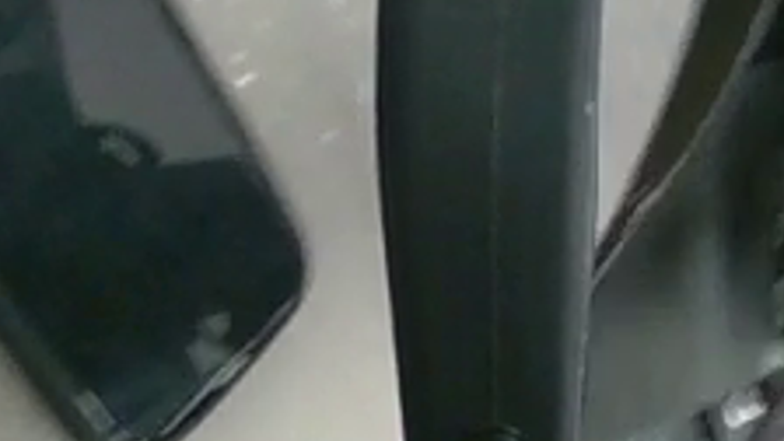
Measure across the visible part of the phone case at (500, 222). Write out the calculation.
Actual span ≈ 1.3 cm
Edges: (382, 219), (592, 225)
Span in the image = √((592 − 382)² + (225 − 219)²) = 210 px
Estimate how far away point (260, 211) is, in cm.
30.8
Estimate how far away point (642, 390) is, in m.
0.230
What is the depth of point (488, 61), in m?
0.077
